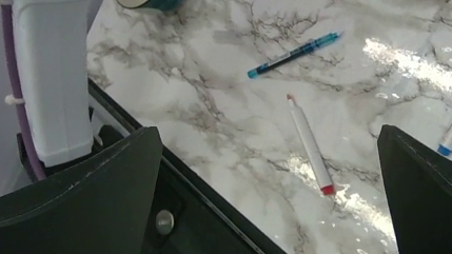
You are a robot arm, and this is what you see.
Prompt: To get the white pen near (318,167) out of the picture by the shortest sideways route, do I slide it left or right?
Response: Right

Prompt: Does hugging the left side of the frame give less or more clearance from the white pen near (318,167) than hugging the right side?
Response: More

